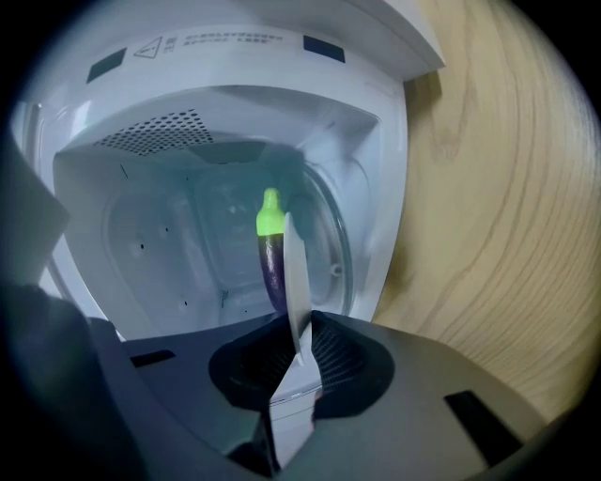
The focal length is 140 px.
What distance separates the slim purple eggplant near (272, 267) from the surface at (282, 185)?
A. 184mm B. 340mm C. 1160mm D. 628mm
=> A.
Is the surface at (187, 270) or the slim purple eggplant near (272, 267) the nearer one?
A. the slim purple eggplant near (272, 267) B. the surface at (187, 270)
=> A.
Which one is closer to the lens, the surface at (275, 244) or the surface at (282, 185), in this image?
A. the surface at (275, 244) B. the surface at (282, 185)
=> A.
